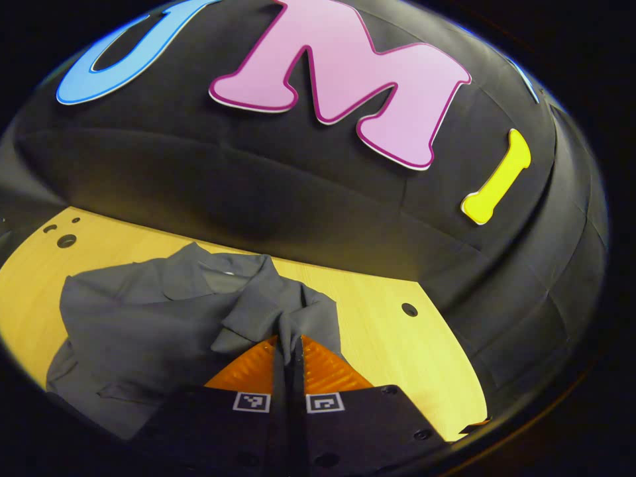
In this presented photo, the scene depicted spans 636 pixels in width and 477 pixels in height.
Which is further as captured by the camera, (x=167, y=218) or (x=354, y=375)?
(x=167, y=218)

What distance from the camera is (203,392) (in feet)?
0.177

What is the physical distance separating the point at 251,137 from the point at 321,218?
0.641 feet

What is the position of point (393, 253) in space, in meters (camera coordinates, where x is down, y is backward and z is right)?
(0.038, -0.474, 0.177)

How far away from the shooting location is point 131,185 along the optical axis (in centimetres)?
26.2

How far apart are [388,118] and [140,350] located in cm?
48.4

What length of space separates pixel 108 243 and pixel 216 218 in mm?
258

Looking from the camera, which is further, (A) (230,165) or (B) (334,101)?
(A) (230,165)

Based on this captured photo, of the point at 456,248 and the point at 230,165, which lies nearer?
the point at 230,165

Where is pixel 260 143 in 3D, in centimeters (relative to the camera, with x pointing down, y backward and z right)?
(-15.0, -25.8, -7.5)

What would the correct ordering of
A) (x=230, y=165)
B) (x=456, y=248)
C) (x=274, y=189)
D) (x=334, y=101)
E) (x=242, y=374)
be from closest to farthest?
(x=242, y=374) < (x=334, y=101) < (x=230, y=165) < (x=274, y=189) < (x=456, y=248)

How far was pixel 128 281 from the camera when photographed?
234mm

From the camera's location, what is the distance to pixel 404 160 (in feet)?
0.982

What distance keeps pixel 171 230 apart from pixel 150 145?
211mm

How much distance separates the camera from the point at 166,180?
10.75 inches

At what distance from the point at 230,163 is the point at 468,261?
0.701 meters

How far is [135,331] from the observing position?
17.2 centimetres

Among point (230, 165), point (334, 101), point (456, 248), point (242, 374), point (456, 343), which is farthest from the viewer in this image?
point (456, 248)

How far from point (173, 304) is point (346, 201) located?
13.04 inches

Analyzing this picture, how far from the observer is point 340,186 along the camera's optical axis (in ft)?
1.076

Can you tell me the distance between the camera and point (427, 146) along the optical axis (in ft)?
0.926

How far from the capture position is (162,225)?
350 millimetres

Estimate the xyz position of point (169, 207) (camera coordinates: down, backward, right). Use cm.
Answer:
(-6.9, -31.6, -26.8)
